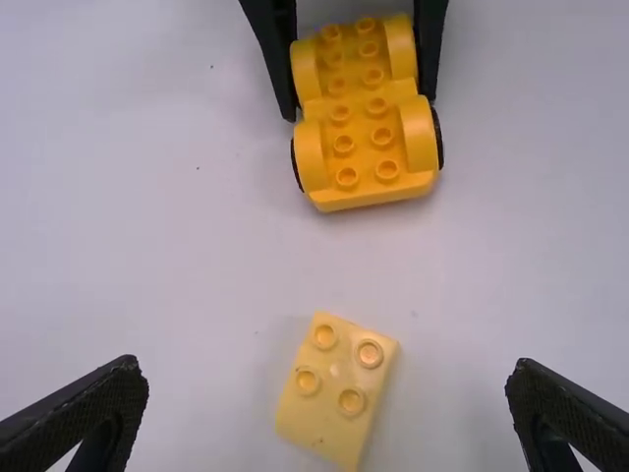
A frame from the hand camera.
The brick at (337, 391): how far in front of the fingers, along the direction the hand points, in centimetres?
2.3

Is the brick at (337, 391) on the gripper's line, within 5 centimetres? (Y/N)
Y.

